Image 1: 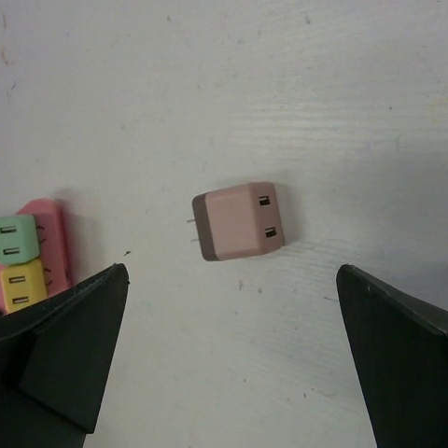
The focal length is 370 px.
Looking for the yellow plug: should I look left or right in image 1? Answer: left
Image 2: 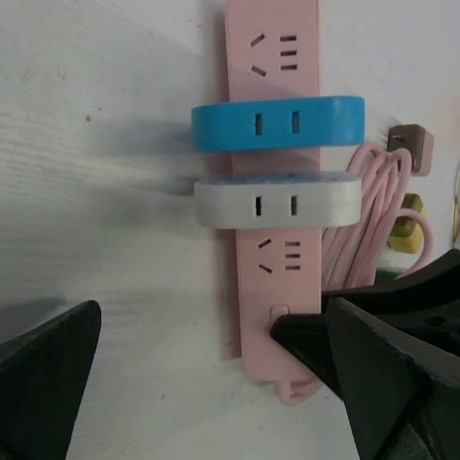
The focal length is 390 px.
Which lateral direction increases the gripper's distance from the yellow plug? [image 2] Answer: left
